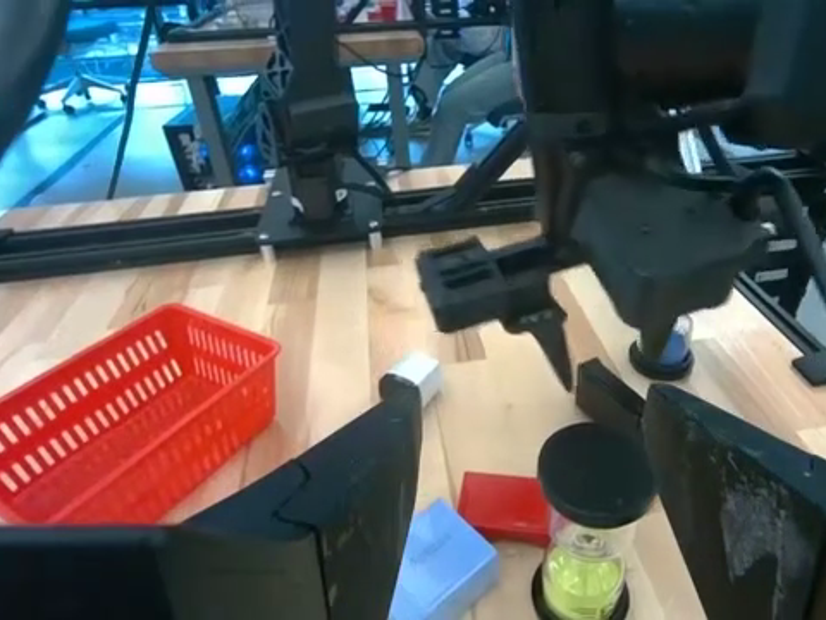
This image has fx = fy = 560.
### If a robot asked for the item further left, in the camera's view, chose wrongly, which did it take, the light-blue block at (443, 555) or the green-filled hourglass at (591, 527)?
the green-filled hourglass

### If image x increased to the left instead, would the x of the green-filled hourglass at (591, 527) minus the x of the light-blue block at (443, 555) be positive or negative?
negative

